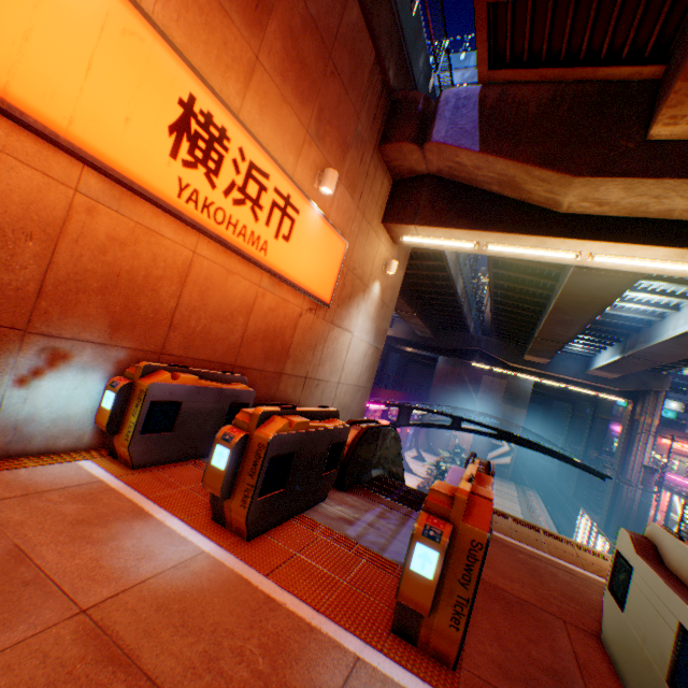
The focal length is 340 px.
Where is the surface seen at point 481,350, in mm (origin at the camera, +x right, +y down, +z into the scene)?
(15365, 783, 38562)

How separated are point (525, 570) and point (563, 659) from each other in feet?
5.14

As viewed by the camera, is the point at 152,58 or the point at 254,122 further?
the point at 254,122

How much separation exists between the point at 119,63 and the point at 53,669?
476 centimetres

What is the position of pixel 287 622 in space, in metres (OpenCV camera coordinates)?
(-0.40, 1.98, 2.44)

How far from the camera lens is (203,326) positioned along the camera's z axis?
5.29 m

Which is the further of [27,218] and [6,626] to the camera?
[27,218]

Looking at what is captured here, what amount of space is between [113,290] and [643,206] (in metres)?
9.83

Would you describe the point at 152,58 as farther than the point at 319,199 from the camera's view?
No

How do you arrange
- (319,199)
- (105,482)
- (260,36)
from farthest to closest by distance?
(319,199), (260,36), (105,482)

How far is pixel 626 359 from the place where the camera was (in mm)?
23781

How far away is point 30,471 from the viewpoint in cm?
339

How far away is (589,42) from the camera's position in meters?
6.86

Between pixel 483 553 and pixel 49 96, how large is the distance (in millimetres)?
5078

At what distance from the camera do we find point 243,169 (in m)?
5.03

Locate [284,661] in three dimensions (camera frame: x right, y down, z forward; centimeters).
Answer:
(-37, 197, 213)

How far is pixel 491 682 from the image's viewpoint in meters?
2.44

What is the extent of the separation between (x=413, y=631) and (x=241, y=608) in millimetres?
1275

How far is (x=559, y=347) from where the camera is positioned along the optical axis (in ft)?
85.5

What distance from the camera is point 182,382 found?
4371 mm

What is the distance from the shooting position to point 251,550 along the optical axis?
3129mm

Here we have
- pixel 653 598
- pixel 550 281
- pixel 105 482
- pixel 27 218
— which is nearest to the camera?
pixel 653 598

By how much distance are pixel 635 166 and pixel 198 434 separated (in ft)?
29.9
